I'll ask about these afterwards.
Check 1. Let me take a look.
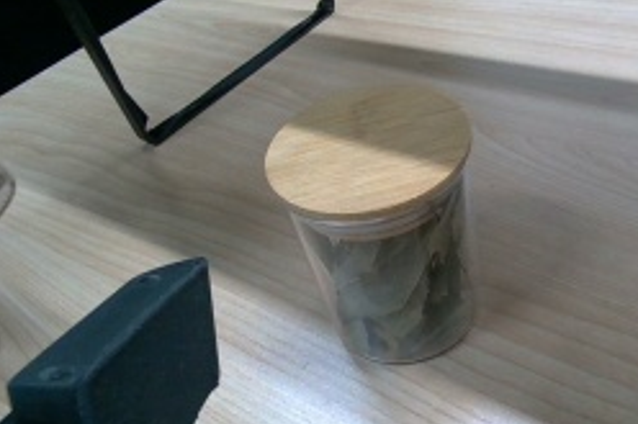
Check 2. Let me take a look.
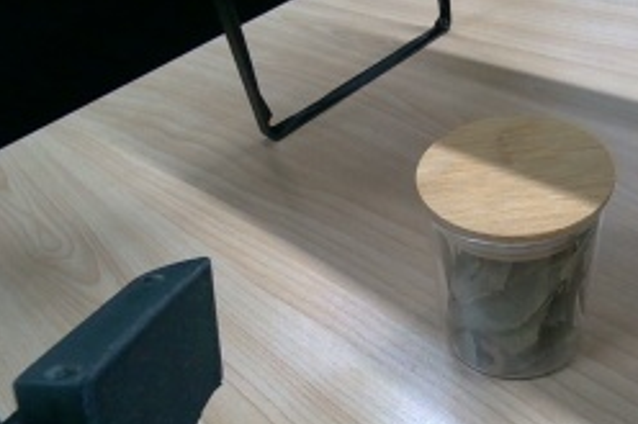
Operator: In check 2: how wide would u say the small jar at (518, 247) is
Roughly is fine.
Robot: 2 inches
